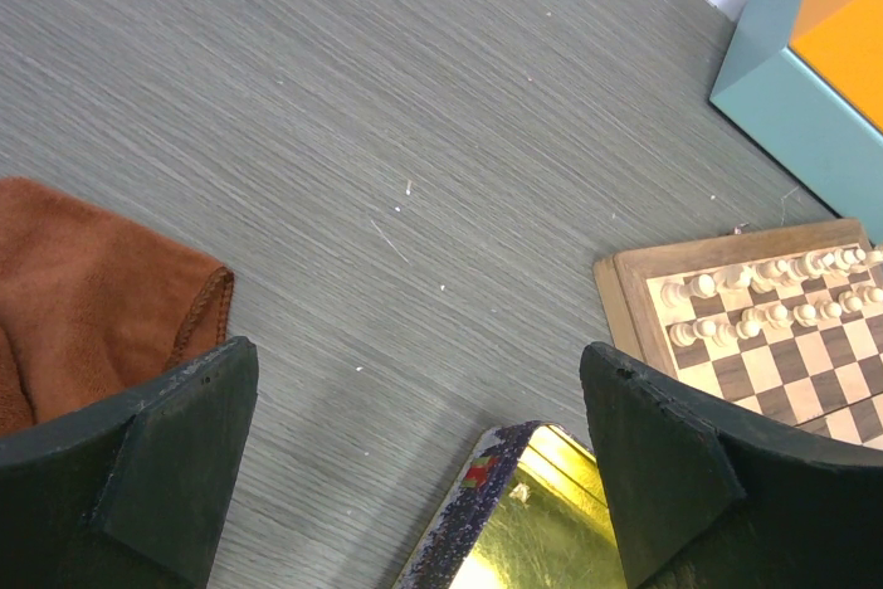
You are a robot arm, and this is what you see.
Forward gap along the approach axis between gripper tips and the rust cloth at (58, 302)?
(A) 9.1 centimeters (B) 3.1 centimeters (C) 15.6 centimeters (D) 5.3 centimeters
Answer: (D)
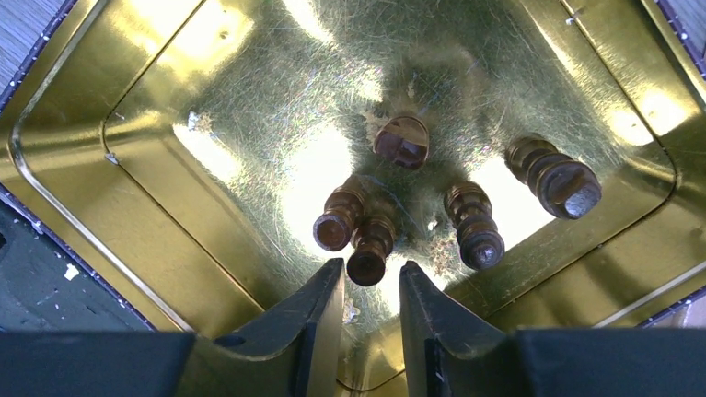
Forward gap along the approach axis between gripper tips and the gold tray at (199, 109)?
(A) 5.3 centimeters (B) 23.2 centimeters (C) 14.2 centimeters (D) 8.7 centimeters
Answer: (A)
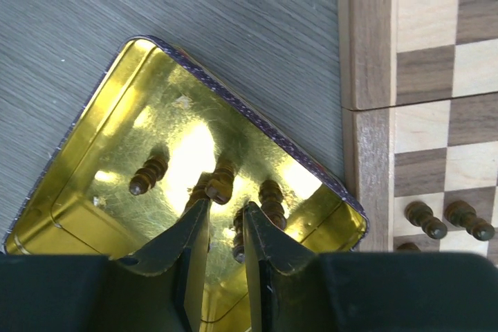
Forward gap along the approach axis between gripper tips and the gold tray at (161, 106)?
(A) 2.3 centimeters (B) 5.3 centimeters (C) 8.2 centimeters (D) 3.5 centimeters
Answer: (C)
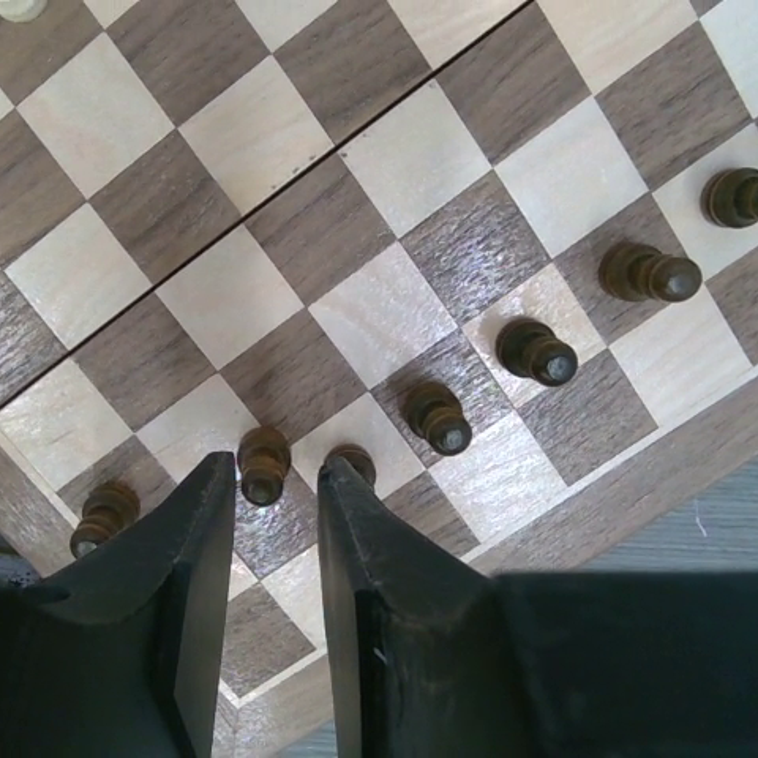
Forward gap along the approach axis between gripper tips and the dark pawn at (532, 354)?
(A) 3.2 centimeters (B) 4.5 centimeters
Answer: (A)
